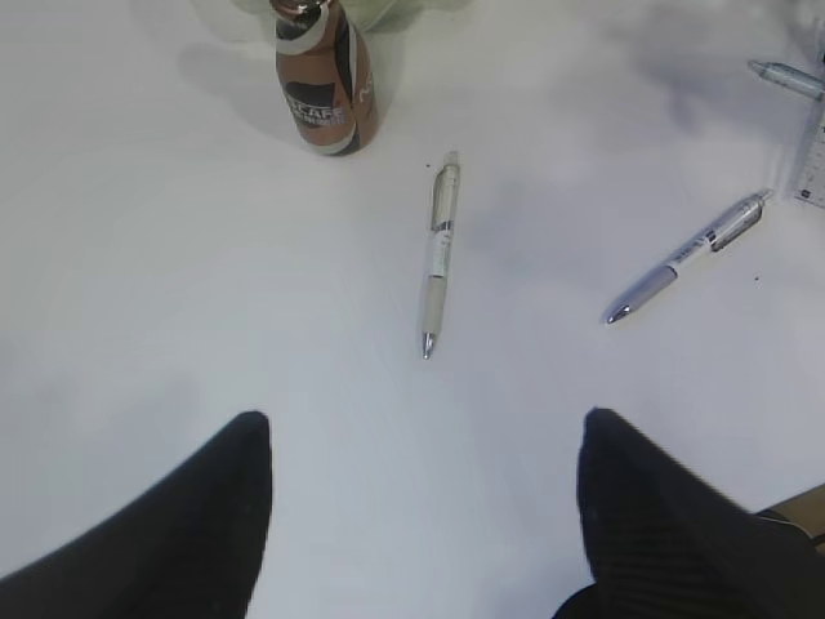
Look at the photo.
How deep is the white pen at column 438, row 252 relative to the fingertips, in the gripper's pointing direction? 30.1 cm
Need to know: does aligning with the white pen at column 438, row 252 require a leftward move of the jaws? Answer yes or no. No
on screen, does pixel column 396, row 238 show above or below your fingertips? Above
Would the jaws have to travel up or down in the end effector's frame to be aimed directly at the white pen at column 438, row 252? Down
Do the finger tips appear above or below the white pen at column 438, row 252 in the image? Below
